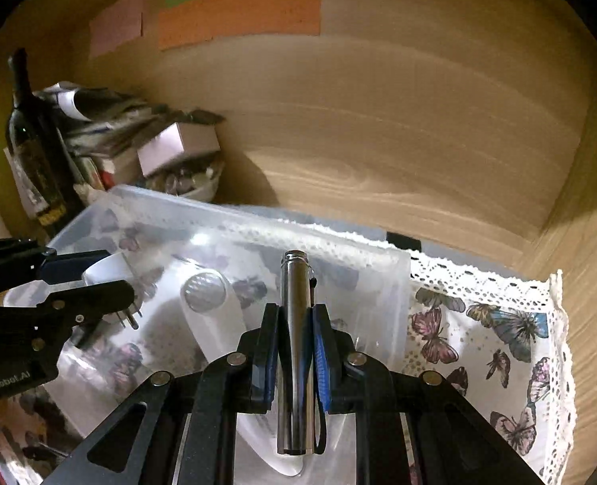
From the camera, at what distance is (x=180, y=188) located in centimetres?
23.6

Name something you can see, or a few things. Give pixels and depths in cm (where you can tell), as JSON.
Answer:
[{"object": "dark wine bottle", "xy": [32, 148]}, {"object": "bin", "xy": [399, 263], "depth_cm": 13.1}, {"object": "silver metal flashlight", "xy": [296, 347], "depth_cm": 9.9}, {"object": "adapter", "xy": [108, 271], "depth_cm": 11.6}]

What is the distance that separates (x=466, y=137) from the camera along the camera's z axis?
189 mm

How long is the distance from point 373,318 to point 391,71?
221 mm

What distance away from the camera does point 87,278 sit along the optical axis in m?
0.108

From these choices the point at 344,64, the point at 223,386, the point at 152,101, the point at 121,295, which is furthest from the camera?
the point at 152,101

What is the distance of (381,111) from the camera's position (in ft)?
0.680

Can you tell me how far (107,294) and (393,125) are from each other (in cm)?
26.8

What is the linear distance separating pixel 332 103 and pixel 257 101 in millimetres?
82

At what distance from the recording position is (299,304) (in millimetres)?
115

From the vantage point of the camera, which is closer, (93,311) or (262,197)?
(93,311)

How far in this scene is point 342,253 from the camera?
0.230 metres

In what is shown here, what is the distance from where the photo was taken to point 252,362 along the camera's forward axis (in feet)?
0.251

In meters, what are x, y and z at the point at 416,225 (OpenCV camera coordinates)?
(0.143, -0.021, 0.275)

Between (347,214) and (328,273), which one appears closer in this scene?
(328,273)

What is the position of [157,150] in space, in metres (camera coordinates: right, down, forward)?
(-0.151, -0.100, 0.221)

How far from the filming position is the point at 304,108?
0.229 m

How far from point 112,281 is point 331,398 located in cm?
12.3
